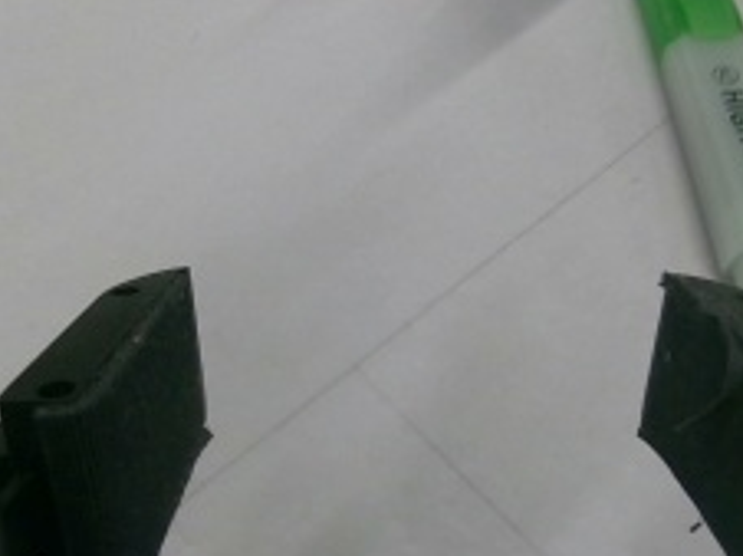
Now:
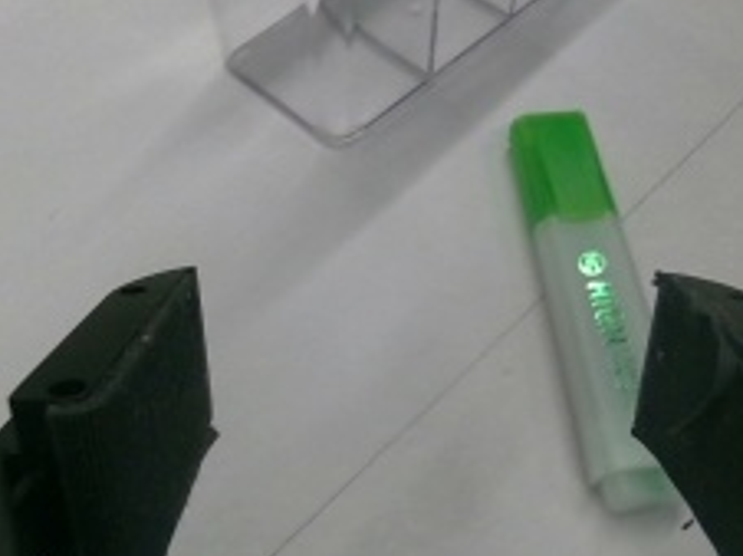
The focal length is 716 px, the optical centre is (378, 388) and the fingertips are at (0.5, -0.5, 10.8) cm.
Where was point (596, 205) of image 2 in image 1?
[728, 26]
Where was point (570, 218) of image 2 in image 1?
[703, 37]
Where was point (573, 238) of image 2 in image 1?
[706, 57]
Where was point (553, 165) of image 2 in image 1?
out of view
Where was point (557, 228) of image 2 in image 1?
[688, 48]
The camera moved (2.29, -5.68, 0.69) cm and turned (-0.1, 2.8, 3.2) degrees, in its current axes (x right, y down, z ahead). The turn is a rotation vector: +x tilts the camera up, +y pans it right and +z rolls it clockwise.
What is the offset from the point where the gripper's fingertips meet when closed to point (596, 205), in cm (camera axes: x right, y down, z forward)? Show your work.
Same point in image 1: (728, 26)
Lens distortion: small
With the camera's turn undone = (728, 26) rotated by (0.1, -2.8, -3.2) degrees = (666, 15)
Shift in y = 15 - 205 = -190 px
Pixels from centre = 15 - 388 = -373 px
Depth = (focal length * move down - pixels from centre * move ahead) / shift = (716 * (-5.68) - (-373) * 0.69) / (-190) = (-4066.88 - (-257.37)) / (-190) = -3809.51 / (-190) = 20.1 cm
Right of the camera = (x - centre x) * depth / focal length = (596 - 378) * 20.1 / 716 = 6.1 cm
Down from the camera = (y - centre y) * depth / focal length = (205 - 388) * 20.1 / 716 = -5.1 cm
From the fingertips = (right, down, depth) - fingertips = (6.1, -5.1, 20.1) - (0.5, -0.5, 10.8) = (5.6, -4.6, 9.3) cm
Between the fingers? no
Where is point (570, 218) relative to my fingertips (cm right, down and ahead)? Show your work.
Same point in image 1: (703, 37)
Lens distortion: small
With the camera's turn undone = (703, 37) rotated by (0.1, -2.8, -3.2) degrees = (642, 26)
Shift in y = 26 - 218 = -192 px
Pixels from centre = 26 - 388 = -362 px
Depth = (focal length * move down - pixels from centre * move ahead) / shift = (716 * (-5.68) - (-362) * 0.69) / (-192) = (-4066.88 - (-249.78)) / (-192) = -3817.1 / (-192) = 19.9 cm
Right of the camera = (x - centre x) * depth / focal length = (570 - 378) * 19.9 / 716 = 5.3 cm
Down from the camera = (y - centre y) * depth / focal length = (218 - 388) * 19.9 / 716 = -4.7 cm
From the fingertips = (right, down, depth) - fingertips = (5.3, -4.7, 19.9) - (0.5, -0.5, 10.8) = (4.8, -4.2, 9.1) cm
Between the fingers? no
